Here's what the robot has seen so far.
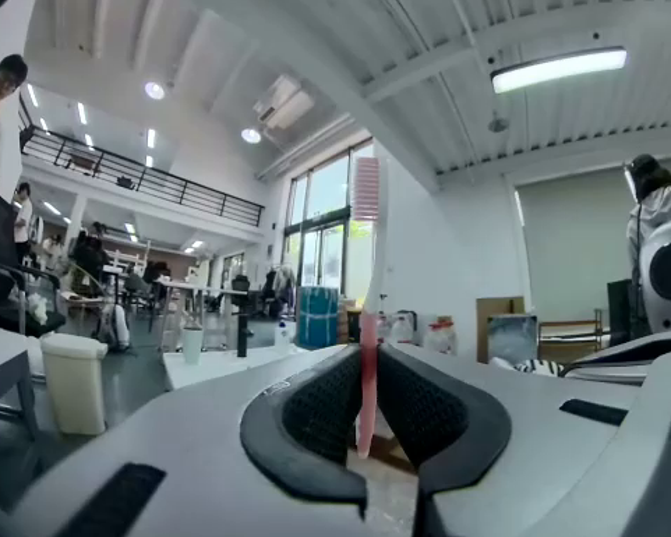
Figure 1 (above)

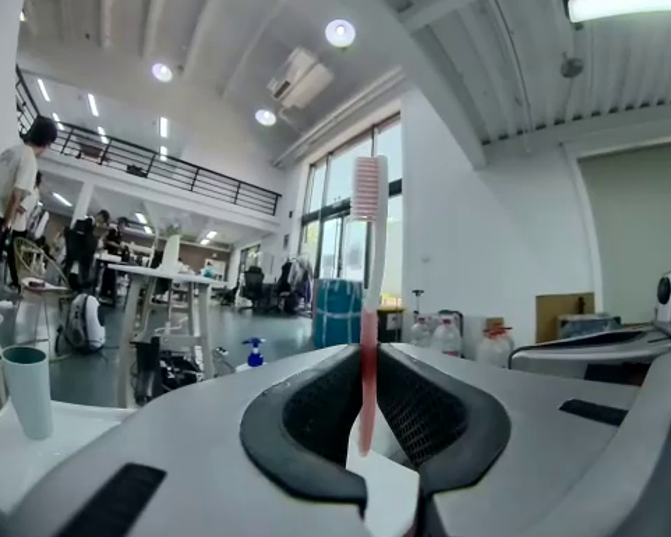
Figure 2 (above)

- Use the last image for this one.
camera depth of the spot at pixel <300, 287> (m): 4.5
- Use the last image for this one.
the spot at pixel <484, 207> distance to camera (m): 2.0
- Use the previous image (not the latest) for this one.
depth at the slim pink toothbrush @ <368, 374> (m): 0.1
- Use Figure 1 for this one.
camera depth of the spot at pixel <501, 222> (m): 2.1
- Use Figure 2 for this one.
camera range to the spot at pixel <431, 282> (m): 2.5
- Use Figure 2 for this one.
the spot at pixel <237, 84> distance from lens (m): 4.1
